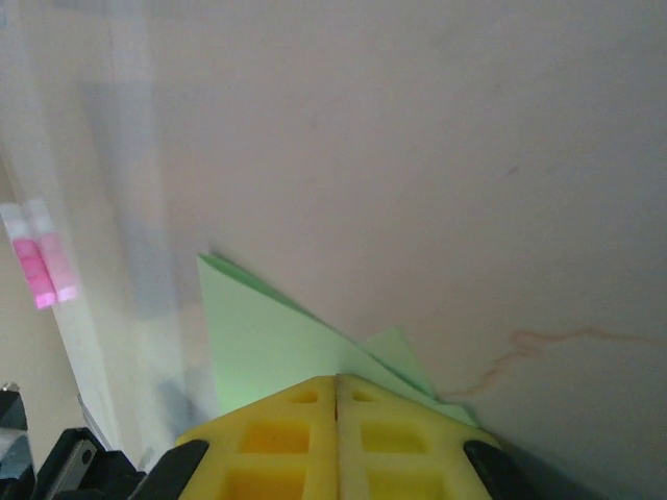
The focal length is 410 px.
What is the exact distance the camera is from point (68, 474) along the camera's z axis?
179mm

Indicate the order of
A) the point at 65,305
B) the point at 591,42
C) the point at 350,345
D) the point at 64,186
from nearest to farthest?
1. the point at 591,42
2. the point at 350,345
3. the point at 64,186
4. the point at 65,305

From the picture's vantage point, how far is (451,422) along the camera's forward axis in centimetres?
7.0

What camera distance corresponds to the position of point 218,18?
0.09 m

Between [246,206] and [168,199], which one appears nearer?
[246,206]

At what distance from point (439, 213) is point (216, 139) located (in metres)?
0.07

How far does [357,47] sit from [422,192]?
0.086 feet

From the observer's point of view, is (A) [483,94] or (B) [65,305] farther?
(B) [65,305]

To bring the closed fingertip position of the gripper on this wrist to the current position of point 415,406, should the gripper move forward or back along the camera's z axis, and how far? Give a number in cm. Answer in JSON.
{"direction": "back", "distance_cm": 1.9}

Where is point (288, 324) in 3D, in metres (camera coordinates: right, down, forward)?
(-0.011, 0.019, 0.107)

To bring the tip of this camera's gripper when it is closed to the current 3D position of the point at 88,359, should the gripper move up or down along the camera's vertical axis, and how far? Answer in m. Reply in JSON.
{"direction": "down", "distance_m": 0.088}

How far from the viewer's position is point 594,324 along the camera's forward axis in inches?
2.02

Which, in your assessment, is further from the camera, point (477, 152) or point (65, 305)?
point (65, 305)

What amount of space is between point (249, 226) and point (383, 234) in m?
0.05

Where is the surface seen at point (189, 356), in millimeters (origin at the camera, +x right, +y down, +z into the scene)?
(-61, 46, 176)

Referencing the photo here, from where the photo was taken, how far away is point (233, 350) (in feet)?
0.45

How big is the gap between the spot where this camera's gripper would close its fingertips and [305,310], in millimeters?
21

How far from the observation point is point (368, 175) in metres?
0.07

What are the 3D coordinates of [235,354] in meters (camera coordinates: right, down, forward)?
(-0.032, 0.035, 0.138)

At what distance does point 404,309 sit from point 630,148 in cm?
4.2

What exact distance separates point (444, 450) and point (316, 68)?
0.225 feet

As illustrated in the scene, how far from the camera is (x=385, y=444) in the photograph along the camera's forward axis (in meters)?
0.07

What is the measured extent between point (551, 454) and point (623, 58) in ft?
0.18

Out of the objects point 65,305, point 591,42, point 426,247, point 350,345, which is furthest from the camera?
point 65,305

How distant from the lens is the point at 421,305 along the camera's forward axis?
72mm

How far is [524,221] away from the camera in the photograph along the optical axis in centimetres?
5.5

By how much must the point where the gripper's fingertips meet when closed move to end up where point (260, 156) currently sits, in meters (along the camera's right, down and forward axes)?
(-0.018, -0.056, 0.003)
